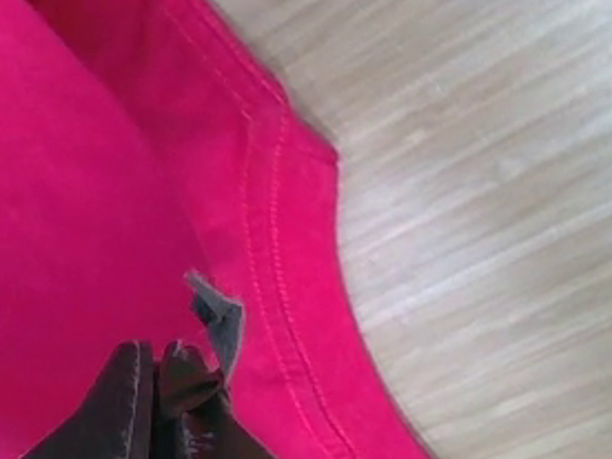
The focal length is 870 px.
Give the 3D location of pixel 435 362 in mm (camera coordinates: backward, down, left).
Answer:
(-270, 40, -38)

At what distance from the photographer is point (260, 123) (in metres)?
0.25

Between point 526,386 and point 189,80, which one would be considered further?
point 526,386

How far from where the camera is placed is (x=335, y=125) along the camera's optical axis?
0.24m

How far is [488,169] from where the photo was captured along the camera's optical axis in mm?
247

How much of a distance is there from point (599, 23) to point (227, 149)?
0.10 meters

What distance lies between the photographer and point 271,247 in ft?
0.85

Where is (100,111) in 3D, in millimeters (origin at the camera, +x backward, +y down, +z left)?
(-234, -32, 56)

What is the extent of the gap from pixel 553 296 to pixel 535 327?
11 millimetres

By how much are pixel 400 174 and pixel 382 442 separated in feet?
0.29

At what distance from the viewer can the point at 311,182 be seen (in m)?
0.25

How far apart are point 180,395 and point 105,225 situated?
0.465 ft

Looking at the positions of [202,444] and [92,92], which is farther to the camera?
[92,92]

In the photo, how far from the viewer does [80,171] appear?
0.24 meters

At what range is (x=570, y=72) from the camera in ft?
0.77

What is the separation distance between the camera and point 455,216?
0.25m
